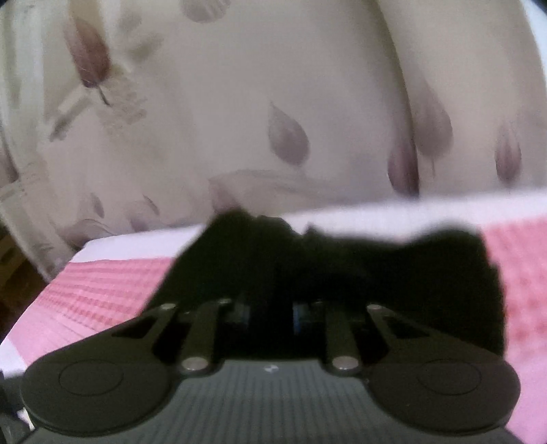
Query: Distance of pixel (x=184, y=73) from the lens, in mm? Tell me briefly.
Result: Maybe 291 mm.
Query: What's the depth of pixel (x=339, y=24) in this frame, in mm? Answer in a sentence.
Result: Pixel (x=339, y=24) sits about 207 mm away.
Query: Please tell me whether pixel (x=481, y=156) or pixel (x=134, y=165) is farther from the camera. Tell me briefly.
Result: Pixel (x=134, y=165).
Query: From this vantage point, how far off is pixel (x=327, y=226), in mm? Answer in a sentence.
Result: I'd estimate 321 mm.
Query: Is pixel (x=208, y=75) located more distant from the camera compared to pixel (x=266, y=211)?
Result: No
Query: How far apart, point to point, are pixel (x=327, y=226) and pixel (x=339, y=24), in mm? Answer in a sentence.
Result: I get 252 mm.
